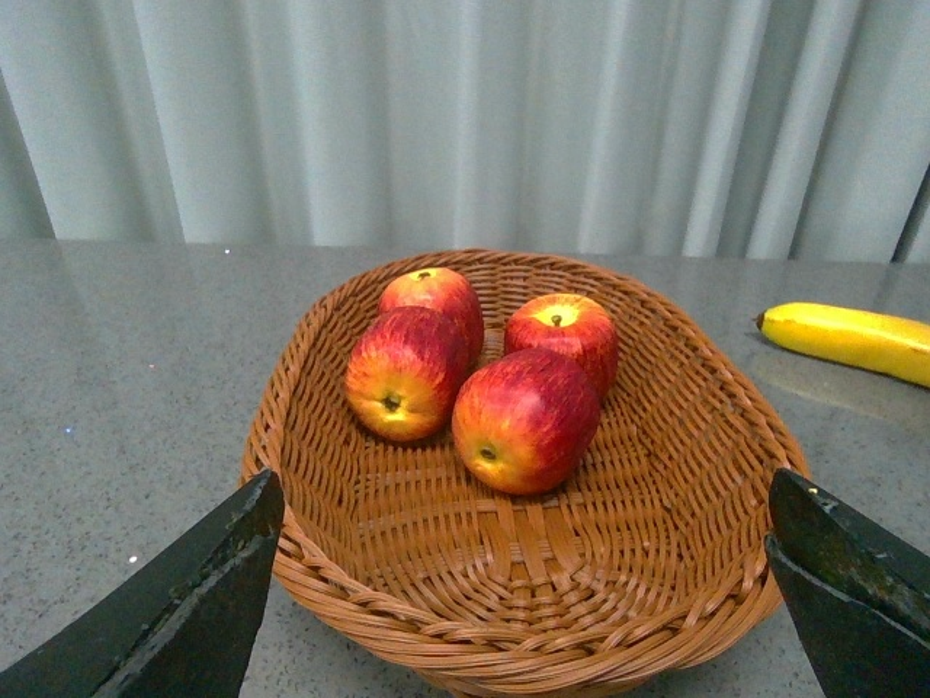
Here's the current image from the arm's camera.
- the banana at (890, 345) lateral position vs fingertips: 30.0 cm to the right
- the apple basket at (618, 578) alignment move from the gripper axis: 5.8 cm to the right / 13.9 cm down
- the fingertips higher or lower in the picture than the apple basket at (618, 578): higher
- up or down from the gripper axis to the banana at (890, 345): down
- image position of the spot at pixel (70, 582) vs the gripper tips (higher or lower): lower
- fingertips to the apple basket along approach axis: 9.2 cm
